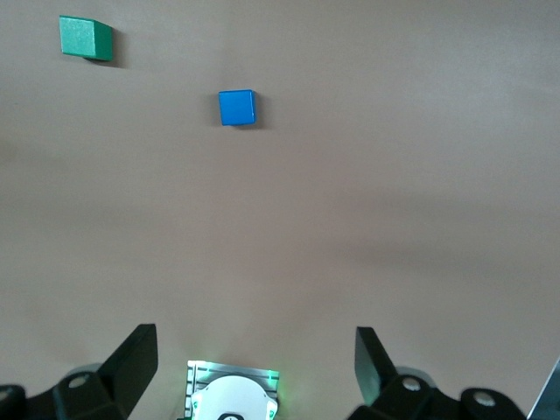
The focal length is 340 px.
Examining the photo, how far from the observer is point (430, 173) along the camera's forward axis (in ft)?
1.911

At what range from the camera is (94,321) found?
26.85 inches

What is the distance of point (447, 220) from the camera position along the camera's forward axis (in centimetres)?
60.9

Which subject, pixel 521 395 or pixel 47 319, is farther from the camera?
pixel 521 395

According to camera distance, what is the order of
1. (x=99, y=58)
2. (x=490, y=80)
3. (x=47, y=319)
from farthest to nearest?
1. (x=47, y=319)
2. (x=490, y=80)
3. (x=99, y=58)

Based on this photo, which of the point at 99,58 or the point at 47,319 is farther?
the point at 47,319

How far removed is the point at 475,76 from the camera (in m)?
0.533

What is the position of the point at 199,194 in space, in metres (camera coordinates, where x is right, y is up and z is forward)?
(-0.145, 0.029, 0.597)

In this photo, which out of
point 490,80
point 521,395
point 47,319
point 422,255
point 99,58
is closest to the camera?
point 99,58

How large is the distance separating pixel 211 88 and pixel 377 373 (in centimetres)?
51.7

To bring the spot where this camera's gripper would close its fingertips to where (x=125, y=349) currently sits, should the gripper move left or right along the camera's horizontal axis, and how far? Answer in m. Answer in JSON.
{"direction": "left", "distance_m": 0.048}

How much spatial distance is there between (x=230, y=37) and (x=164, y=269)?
42.6cm

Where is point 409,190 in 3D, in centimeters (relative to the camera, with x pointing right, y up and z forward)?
(22.4, 3.7, 59.2)

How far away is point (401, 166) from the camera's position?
579mm

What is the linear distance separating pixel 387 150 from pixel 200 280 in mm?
416

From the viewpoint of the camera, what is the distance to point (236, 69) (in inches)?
20.96

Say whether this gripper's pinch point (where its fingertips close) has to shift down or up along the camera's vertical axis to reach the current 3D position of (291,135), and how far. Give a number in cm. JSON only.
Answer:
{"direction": "up", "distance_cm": 18.7}

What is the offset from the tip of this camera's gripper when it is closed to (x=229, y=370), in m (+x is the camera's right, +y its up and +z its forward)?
(-0.102, -0.282, 0.559)

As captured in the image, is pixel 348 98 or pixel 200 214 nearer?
pixel 348 98

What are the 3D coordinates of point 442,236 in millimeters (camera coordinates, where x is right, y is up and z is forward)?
(294, -46, 619)

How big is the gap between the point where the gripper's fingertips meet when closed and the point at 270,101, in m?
0.451

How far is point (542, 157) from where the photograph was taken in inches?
22.52

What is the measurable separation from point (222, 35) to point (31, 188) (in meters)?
0.430

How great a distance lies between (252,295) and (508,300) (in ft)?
1.654

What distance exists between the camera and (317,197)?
59.7 cm

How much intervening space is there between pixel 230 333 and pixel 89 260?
308mm

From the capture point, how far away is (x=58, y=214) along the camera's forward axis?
0.611 m
